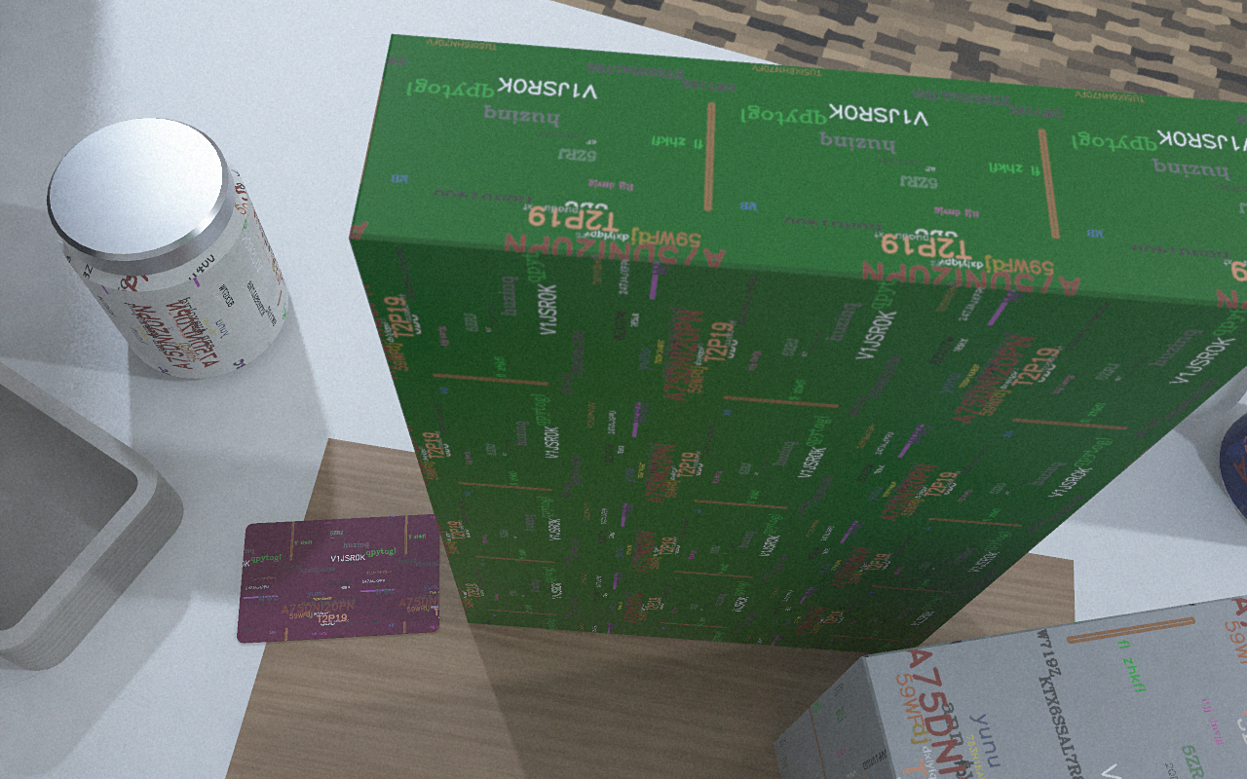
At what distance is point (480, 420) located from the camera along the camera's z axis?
0.29 metres

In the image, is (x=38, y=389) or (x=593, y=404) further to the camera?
(x=38, y=389)

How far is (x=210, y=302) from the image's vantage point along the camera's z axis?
47.9 cm

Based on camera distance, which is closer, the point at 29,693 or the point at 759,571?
the point at 759,571

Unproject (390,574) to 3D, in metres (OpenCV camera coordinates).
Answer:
(-0.103, 0.082, 0.494)

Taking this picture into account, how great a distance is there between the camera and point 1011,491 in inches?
12.40

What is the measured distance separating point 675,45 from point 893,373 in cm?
43.1

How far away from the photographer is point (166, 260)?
448 mm

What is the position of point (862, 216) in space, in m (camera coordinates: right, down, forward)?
(0.049, -0.035, 0.228)

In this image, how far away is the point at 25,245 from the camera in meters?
0.56

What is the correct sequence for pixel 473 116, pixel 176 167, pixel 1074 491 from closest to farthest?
pixel 473 116
pixel 1074 491
pixel 176 167

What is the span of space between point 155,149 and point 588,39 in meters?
0.27

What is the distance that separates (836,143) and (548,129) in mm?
61

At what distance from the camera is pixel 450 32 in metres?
0.64

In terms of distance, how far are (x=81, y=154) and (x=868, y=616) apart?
371 millimetres

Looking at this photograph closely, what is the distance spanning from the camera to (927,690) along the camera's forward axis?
324 millimetres

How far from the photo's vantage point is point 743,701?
18.77 inches
